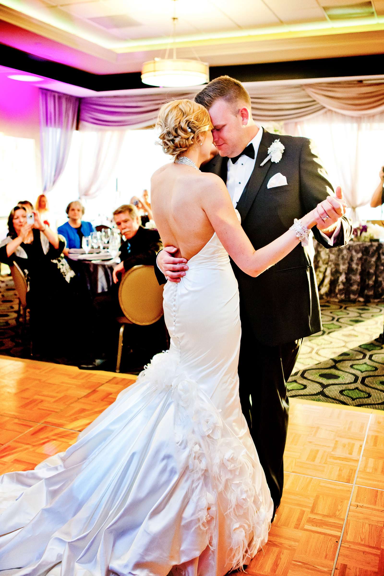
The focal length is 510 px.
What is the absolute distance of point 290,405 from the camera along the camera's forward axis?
3.35m

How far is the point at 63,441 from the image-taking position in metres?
2.81

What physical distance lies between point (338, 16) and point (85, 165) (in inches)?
216

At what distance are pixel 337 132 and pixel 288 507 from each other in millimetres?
6975

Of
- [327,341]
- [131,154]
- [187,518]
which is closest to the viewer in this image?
[187,518]

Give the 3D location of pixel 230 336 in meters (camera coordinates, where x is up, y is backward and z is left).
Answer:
(-0.18, -1.89, -0.14)

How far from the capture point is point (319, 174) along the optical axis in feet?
6.26

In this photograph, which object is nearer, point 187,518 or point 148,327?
point 187,518

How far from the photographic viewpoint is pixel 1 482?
2240 mm

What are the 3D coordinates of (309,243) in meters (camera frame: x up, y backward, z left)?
(0.17, -1.95, -0.45)

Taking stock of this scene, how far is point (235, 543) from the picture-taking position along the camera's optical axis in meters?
1.78

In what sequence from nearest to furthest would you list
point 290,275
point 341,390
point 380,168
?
point 290,275, point 341,390, point 380,168

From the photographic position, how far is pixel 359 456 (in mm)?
2730

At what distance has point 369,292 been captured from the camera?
6.55 m

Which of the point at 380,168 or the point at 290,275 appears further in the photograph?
the point at 380,168

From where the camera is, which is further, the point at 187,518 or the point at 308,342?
the point at 308,342

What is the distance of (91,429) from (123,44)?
21.1ft

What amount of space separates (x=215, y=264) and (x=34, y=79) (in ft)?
23.1

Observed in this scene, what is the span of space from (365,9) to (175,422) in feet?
17.9

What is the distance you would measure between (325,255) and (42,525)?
5.33 meters

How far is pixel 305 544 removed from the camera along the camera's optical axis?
2029 mm

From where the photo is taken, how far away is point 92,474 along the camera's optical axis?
6.15 feet

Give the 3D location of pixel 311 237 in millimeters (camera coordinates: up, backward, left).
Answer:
(201, -2006, -472)
